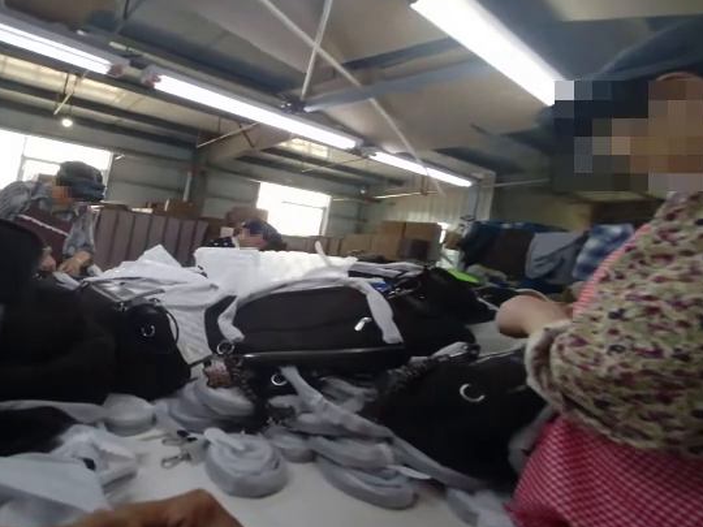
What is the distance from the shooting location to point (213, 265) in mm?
1070

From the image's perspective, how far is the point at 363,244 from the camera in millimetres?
7085

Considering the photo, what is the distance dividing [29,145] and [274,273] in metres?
6.12

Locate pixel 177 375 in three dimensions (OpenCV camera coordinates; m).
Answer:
(-0.281, 0.251, 0.656)

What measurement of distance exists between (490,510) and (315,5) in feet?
4.10

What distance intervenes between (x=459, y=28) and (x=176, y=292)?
0.92 meters

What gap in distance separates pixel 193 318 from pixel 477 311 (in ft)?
2.21

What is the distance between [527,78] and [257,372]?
1.09 m

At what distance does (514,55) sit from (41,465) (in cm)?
129.3

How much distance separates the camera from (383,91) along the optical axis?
1.58m

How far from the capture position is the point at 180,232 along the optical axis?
4.72m

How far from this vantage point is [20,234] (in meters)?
0.43

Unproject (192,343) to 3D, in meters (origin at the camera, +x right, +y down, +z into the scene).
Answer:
(-0.320, 0.227, 0.819)

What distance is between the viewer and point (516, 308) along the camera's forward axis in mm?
705

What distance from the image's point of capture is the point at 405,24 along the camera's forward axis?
3.512 feet

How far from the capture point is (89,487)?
34.3 cm

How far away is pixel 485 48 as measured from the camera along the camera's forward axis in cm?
98.8

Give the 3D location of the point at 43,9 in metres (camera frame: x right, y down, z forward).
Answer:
(-0.803, -0.928, 0.819)
